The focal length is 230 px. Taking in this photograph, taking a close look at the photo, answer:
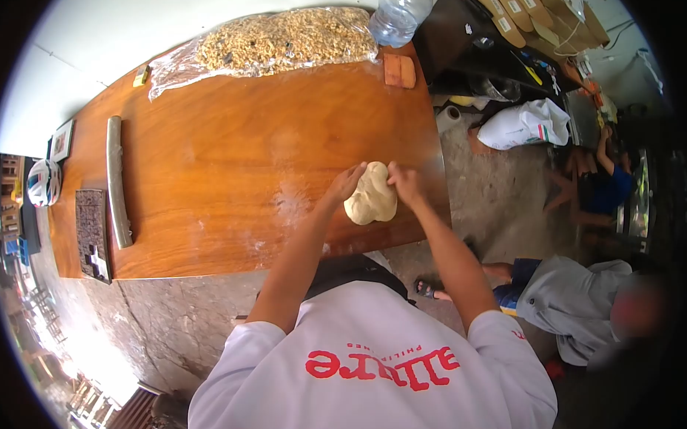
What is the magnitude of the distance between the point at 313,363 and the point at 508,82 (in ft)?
5.304

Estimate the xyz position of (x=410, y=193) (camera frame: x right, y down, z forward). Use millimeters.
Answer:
(158, -49, 516)

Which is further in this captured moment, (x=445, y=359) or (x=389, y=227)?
(x=389, y=227)

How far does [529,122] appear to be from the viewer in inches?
39.00

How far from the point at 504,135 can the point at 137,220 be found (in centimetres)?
211.5

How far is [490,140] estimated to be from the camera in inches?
57.08

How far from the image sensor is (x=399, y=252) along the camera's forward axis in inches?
60.51

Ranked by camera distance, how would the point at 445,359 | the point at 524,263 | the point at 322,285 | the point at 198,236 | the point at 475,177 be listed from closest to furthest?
the point at 445,359, the point at 322,285, the point at 198,236, the point at 524,263, the point at 475,177

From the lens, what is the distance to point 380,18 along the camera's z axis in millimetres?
530

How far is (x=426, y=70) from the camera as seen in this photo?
891 mm

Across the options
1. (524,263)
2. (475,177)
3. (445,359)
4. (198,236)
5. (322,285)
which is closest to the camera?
(445,359)

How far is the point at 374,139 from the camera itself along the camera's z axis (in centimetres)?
67.5

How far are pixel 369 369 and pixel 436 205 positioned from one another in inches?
24.05

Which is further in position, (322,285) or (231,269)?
(231,269)

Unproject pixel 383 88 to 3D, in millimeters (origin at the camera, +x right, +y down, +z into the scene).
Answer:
(134, -417, 665)

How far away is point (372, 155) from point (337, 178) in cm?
18.5

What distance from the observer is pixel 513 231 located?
1.634m

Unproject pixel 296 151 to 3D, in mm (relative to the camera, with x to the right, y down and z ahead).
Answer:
(-139, -187, 648)

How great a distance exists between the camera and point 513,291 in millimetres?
933

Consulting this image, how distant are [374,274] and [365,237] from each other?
18.9 cm

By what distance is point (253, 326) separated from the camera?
26.1 cm

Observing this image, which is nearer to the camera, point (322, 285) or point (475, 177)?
point (322, 285)

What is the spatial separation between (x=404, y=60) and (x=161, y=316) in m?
2.342
